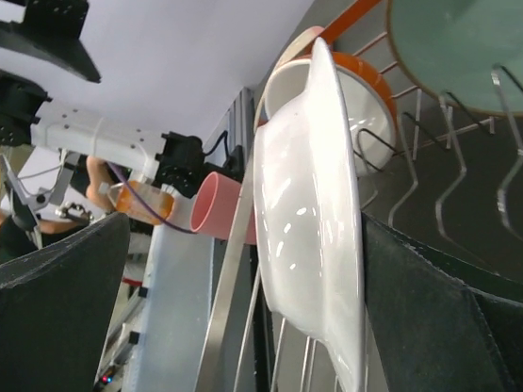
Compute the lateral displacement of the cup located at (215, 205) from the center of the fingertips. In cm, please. That's 3.6 centimeters to the left.
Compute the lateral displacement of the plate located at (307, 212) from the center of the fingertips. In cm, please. That's 2.9 centimeters to the right.
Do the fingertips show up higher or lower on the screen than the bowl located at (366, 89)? The fingertips are lower in the image.
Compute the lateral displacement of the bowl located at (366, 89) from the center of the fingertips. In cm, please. That's 9.5 centimeters to the right.
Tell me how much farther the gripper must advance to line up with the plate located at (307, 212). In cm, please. Roughly 0.8 centimeters ahead of the tips.
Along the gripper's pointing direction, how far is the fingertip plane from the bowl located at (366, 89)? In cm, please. The bowl located at (366, 89): 15.1 centimeters.
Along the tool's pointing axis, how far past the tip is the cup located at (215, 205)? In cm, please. About 16.4 centimeters.
